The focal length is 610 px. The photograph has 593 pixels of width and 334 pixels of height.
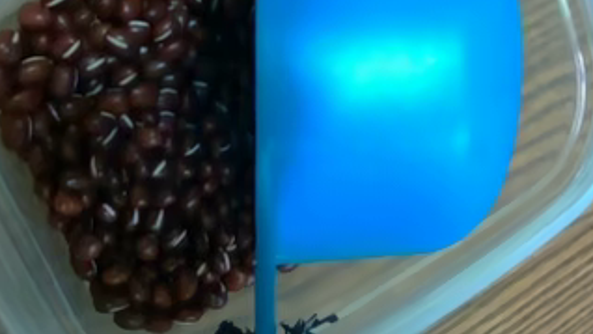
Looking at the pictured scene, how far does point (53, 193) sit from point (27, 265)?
0.028 meters

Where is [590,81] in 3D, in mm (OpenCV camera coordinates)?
(78, -23, 161)

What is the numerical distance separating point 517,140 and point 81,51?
0.563ft

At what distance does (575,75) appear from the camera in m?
0.246

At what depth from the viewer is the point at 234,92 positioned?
152 mm

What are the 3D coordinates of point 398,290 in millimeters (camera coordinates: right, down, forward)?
(37, 44, 221)

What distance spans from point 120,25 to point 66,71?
1.7 cm

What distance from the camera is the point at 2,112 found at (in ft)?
0.412

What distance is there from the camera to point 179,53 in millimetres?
143

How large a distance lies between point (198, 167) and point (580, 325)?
0.635 feet

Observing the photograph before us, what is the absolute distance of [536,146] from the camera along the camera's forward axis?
242mm

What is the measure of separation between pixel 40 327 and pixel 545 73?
0.679 ft

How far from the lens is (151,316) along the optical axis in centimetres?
14.5

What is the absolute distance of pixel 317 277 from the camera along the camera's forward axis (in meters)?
0.210

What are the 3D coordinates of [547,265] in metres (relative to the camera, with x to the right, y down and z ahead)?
(0.102, 0.040, 0.250)

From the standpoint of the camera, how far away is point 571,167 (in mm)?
159

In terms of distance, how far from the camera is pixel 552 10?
0.784 feet

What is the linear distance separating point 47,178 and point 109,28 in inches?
1.43
